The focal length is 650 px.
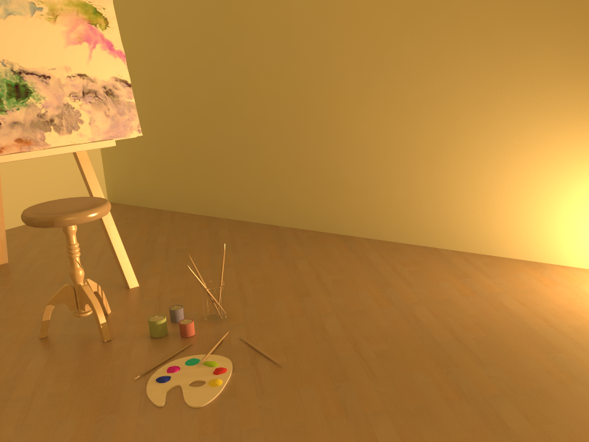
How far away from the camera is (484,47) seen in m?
3.13

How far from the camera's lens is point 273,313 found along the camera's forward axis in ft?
9.26

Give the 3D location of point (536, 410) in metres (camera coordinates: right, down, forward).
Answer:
(0.74, 0.58, 1.97)

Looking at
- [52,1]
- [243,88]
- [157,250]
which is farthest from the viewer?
[243,88]

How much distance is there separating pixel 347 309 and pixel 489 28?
4.97 ft

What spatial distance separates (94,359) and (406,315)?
1268mm

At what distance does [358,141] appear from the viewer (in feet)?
12.1

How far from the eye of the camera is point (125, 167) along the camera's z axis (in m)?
5.01

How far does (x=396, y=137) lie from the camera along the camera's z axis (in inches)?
139

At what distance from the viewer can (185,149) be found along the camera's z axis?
4.56 meters

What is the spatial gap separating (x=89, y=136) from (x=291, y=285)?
1.20 metres

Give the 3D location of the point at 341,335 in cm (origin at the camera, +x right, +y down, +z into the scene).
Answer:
(19, 46, 257)

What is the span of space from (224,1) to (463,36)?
62.6 inches

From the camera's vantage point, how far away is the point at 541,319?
2592 mm

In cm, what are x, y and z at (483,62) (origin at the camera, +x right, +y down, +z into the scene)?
(92, -77, 315)

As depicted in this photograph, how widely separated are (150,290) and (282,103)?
1445 millimetres

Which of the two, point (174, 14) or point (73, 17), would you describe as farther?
point (174, 14)

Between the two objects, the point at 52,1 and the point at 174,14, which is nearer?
the point at 52,1

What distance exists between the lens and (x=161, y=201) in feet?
15.9

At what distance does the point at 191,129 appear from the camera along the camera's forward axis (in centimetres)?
448

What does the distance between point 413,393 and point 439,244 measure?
1546mm

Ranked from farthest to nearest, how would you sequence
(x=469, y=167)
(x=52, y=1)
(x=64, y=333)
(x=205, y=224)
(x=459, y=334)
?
(x=205, y=224) > (x=469, y=167) > (x=52, y=1) > (x=64, y=333) > (x=459, y=334)

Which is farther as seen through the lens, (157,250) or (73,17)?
(157,250)
